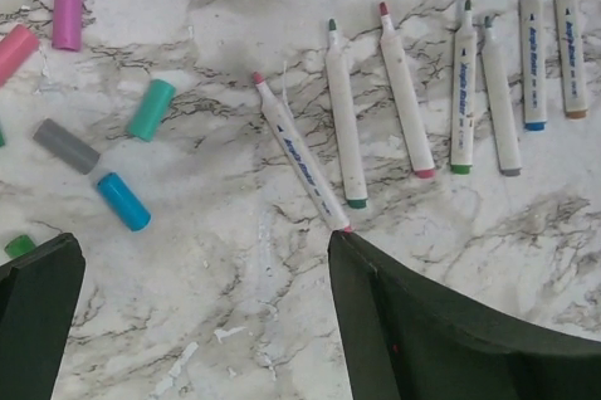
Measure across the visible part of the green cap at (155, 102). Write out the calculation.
Real size: about 3.0 cm
Edge pixels: (138, 136), (166, 82)
Size in pixels = sqrt((166 - 138)^2 + (136 - 82)^2) = 61 px
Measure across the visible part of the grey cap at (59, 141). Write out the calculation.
Real size: about 3.1 cm
Edge pixels: (38, 127), (95, 166)
Size in pixels = sqrt((95 - 38)^2 + (166 - 127)^2) = 69 px
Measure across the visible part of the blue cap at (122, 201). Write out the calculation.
Real size: about 3.2 cm
Edge pixels: (103, 177), (143, 227)
Size in pixels = sqrt((143 - 103)^2 + (227 - 177)^2) = 64 px
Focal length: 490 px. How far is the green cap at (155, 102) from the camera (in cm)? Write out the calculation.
Distance from the camera = focal length * real size / size in pixels = 490 * 3.0 / 61 = 24.1 cm
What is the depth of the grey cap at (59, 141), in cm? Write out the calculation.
Distance from the camera = focal length * real size / size in pixels = 490 * 3.1 / 69 = 22.0 cm
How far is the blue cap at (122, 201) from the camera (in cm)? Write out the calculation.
Distance from the camera = focal length * real size / size in pixels = 490 * 3.2 / 64 = 24.5 cm
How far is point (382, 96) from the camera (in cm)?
30.5
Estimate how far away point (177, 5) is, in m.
0.25
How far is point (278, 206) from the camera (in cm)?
28.6
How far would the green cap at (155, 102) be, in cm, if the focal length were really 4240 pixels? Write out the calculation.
Distance from the camera = focal length * real size / size in pixels = 4240 * 3.0 / 61 = 208.5 cm
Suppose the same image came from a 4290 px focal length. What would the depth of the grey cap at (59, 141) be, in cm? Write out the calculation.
Distance from the camera = focal length * real size / size in pixels = 4290 * 3.1 / 69 = 192.7 cm
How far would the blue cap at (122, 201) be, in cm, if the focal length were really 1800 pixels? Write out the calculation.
Distance from the camera = focal length * real size / size in pixels = 1800 * 3.2 / 64 = 90.0 cm
